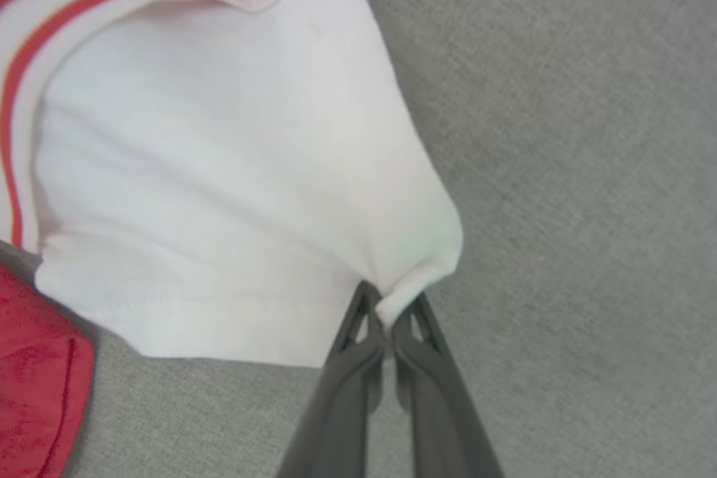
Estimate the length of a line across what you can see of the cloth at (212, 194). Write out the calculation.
Real size ≈ 12.7 cm
Opposite edges: (39, 269), (406, 112)
Size in pixels = sqrt((406 - 39)^2 + (269 - 112)^2) = 399 px
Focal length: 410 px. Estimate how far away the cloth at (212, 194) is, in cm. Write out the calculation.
Depth = focal length * real size / size in pixels = 410 * 12.7 / 399 = 13.1 cm
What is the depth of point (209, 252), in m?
0.135
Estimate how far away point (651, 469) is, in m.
0.180
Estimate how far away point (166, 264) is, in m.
0.135
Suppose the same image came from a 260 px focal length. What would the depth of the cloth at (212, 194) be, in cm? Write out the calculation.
Depth = focal length * real size / size in pixels = 260 * 12.7 / 399 = 8.3 cm
